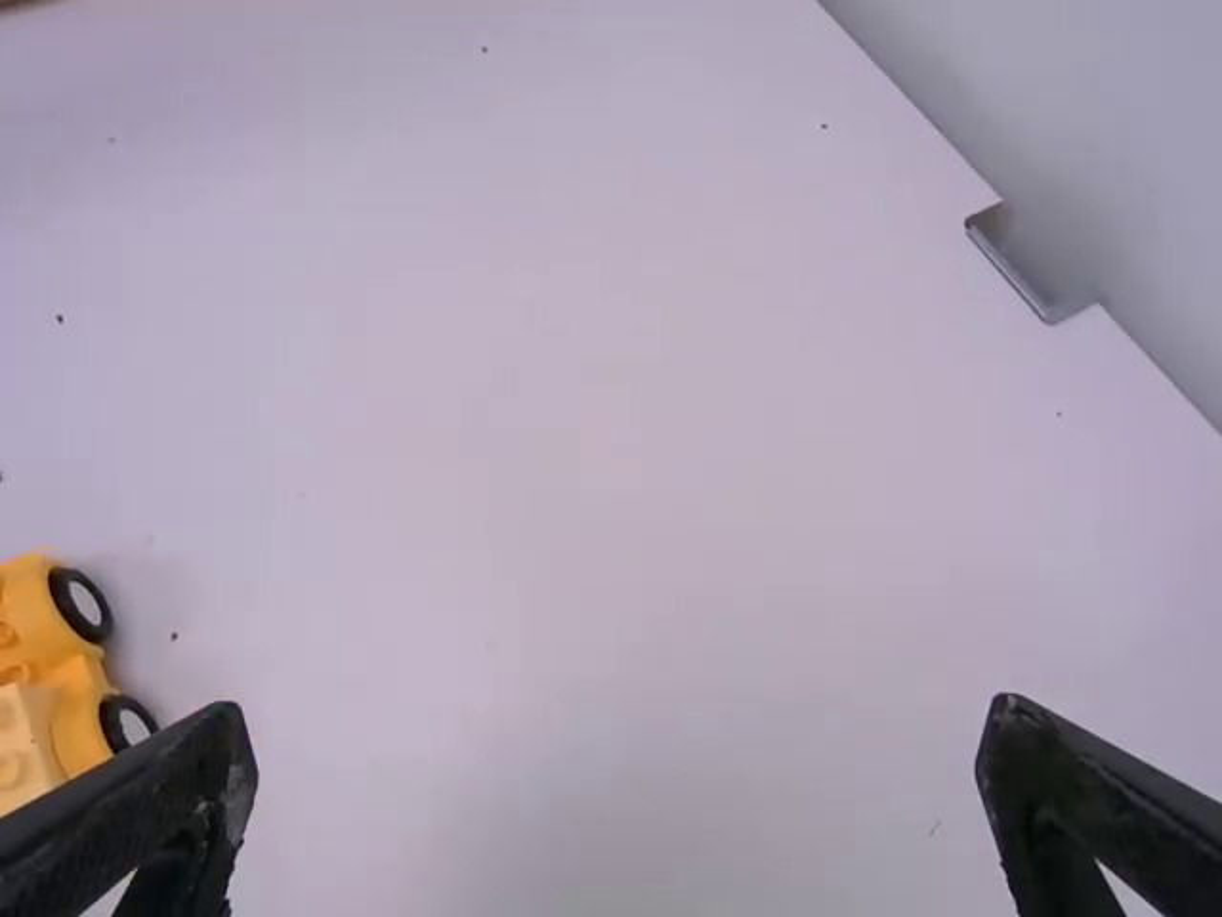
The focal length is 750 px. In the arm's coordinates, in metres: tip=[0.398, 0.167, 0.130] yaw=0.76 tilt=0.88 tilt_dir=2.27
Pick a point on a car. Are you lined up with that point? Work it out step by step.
Car: at (62, 660)
Where the gripper would land if lowered vertically: (581, 782)
Offset right in the picture: about -0.162 m
Offset up in the picture: about 0.034 m
Picture right, in the arm's axes = (cos(yaw), sin(yaw)) = (cos(0.76), sin(0.76)) = (0.725, 0.689)
Picture up, in the arm's axes = (-sin(yaw), cos(yaw)) = (-0.689, 0.725)
Move = offset right * picture right + offset up * picture up = -0.162 * (0.725, 0.689) + 0.034 * (-0.689, 0.725) = (-0.141, -0.087) m
New position = tip + move = (0.398, 0.167) + (-0.141, -0.087) = (0.257, 0.080) m
Length of the move = sqrt((-0.141)^2 + (-0.087)^2) = 0.166 m
Lined up (within 0.02 m)? 0.166 >= 0.02, so no
